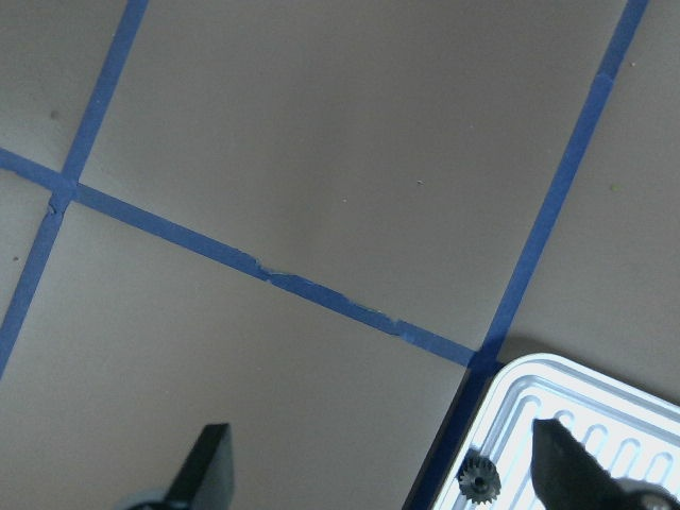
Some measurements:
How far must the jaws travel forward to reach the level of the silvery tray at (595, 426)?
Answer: approx. 10.2 centimetres
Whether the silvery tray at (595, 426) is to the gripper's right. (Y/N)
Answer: Y
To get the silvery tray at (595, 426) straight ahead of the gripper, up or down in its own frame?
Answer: down
